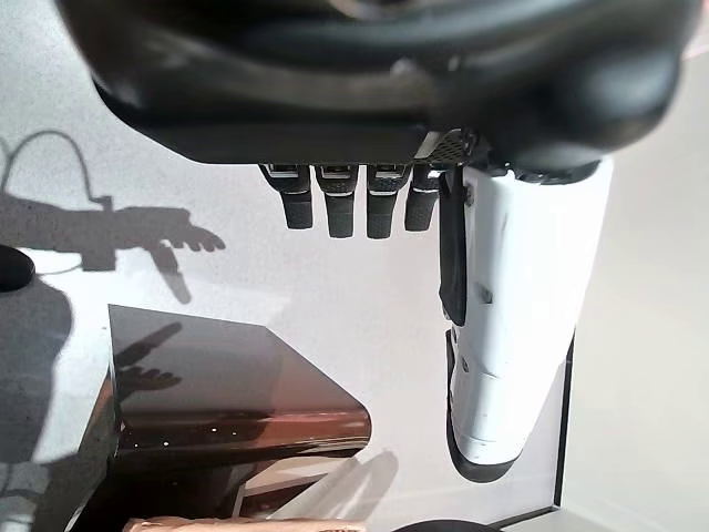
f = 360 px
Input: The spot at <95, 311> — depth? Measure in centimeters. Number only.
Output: 61.0
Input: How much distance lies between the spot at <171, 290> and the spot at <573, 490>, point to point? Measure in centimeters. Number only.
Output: 179.7
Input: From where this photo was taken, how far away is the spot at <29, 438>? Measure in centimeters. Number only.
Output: 56.7
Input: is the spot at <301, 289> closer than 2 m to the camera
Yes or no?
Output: Yes.
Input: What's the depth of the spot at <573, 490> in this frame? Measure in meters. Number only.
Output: 1.550
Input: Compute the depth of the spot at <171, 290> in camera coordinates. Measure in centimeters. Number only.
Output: 67.7
